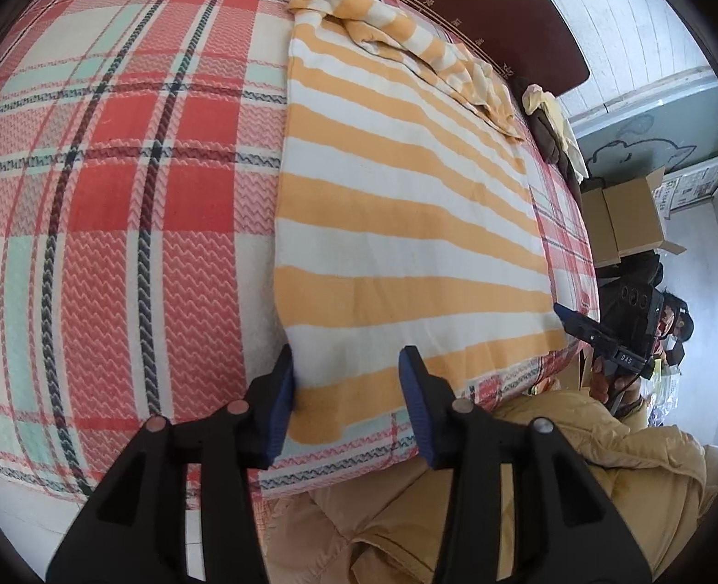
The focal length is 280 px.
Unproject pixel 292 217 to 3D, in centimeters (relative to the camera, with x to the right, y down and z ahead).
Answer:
(-3.3, -3.7, 13.5)

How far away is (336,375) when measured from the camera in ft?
0.438

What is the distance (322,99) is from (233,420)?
0.188 metres

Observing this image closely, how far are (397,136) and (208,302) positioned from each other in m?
0.172

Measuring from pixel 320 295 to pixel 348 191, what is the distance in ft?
0.209

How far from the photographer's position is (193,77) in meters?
0.112

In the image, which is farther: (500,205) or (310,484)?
(500,205)

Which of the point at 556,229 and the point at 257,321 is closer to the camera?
the point at 257,321

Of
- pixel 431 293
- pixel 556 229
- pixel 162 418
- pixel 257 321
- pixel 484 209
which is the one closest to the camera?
pixel 162 418

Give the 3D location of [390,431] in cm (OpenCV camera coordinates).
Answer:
(1.9, 8.3, 15.5)

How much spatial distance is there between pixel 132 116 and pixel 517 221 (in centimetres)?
36.5

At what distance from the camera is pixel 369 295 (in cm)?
15.3

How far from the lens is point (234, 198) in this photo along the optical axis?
122 millimetres

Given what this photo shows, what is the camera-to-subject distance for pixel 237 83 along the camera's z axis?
12.8 cm

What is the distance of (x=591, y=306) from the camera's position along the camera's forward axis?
1.578 feet

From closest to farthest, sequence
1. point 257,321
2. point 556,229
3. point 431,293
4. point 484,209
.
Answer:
point 257,321
point 431,293
point 484,209
point 556,229

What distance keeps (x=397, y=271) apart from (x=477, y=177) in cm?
16.3

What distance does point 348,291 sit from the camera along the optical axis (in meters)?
0.146

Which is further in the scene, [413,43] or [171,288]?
[413,43]

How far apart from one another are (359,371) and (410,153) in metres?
0.157

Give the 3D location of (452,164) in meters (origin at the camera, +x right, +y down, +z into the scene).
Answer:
(0.084, -0.113, 0.225)

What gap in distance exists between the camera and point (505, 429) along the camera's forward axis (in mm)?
76

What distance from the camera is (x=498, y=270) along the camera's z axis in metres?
0.240
